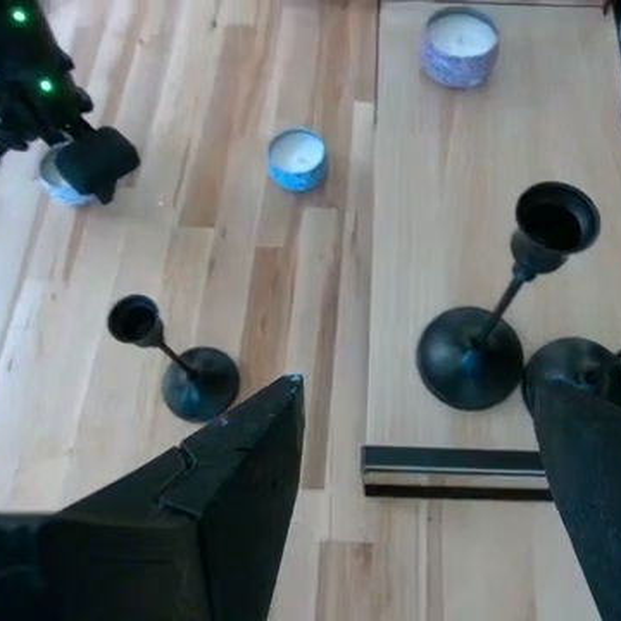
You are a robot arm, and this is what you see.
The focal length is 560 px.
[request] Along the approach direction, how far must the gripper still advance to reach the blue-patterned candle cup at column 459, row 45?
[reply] The blue-patterned candle cup at column 459, row 45: 38.7 cm.
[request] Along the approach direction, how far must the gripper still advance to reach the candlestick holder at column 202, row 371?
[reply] The candlestick holder at column 202, row 371: 35.4 cm.
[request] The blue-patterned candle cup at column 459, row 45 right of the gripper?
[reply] Yes
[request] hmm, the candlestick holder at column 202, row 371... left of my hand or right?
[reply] From what I can see, left.
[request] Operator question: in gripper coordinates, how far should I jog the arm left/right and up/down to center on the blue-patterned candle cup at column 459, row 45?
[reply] It's 6.0 cm to the right and 10.6 cm up.
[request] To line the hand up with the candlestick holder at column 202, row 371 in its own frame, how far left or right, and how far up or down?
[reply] In the end effector's frame, pointing the fingers straight at the candlestick holder at column 202, row 371 calls for a shift of 16.0 cm to the left and 16.2 cm down.
